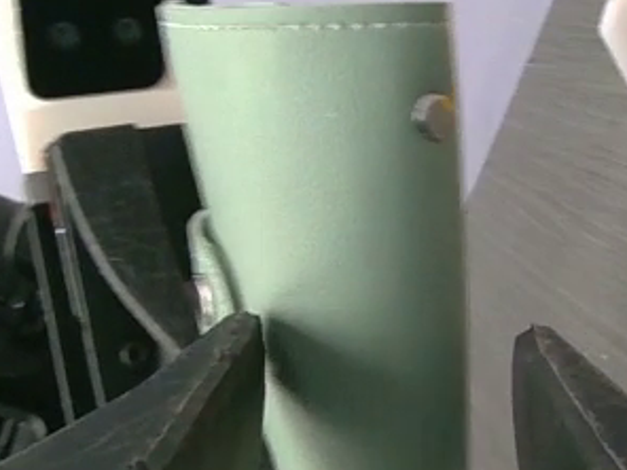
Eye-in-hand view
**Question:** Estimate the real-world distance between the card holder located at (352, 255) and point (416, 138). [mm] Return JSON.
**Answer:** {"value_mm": 19}

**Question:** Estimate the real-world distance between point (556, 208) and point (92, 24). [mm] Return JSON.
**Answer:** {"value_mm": 372}

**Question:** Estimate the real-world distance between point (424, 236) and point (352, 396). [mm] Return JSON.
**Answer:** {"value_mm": 26}

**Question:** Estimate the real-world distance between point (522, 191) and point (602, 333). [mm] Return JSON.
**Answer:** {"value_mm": 175}

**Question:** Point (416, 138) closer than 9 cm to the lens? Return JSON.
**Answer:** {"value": false}

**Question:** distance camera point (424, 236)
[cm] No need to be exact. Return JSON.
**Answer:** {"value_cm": 13}

